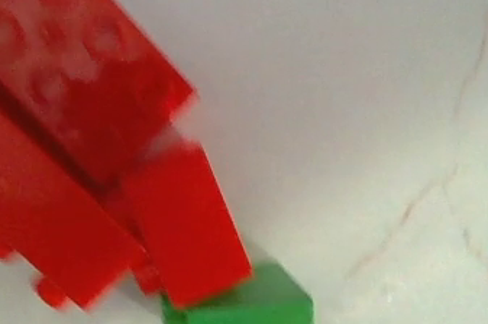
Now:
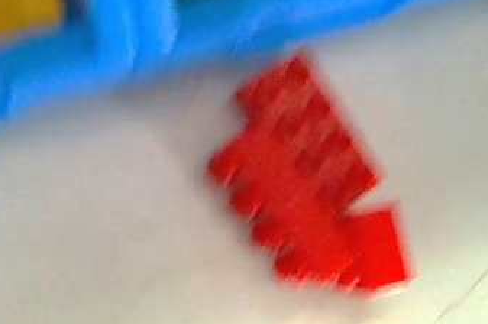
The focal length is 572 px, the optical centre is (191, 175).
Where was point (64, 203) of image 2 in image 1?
out of view
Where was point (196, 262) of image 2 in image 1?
out of view
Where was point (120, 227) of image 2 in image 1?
out of view
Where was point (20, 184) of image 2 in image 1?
out of view
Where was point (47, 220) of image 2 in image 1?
out of view
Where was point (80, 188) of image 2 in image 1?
out of view
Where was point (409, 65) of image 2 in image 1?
out of view
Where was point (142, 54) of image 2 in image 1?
out of view
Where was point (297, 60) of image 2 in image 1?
out of view
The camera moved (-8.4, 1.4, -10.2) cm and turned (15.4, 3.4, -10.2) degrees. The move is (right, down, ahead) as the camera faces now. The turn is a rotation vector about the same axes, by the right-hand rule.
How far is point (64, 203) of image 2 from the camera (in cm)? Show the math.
In image 1: out of view, so can't triangulate
Depth by eye ≈ 22.5 cm
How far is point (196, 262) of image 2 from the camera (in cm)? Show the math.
In image 1: out of view, so can't triangulate
Depth by eye ≈ 23.2 cm
